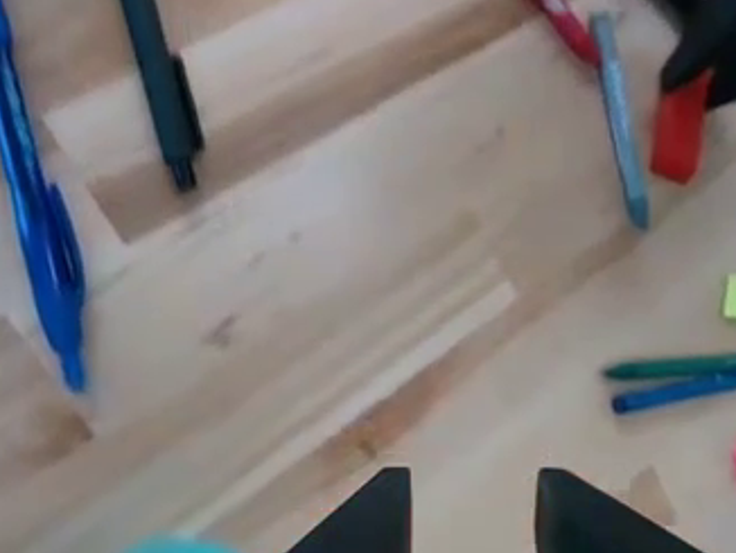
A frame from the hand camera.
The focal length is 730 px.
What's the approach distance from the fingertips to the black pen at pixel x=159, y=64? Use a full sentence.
The approach depth from the fingertips to the black pen at pixel x=159, y=64 is about 0.143 metres.

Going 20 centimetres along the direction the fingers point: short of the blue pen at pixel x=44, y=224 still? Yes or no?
No

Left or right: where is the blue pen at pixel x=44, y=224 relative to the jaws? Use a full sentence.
The blue pen at pixel x=44, y=224 is positioned to the gripper's left.

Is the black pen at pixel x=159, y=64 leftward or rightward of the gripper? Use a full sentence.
The black pen at pixel x=159, y=64 is positioned to the gripper's left.

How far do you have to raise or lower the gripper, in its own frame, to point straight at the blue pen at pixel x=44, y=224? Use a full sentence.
For the arm to point straight at the blue pen at pixel x=44, y=224, its up/down shift in the end effector's frame is 0.026 metres up.

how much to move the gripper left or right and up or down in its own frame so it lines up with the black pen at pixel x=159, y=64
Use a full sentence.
To center the black pen at pixel x=159, y=64 on the tool axis, the gripper moves 0.089 metres to the left and 0.070 metres up.

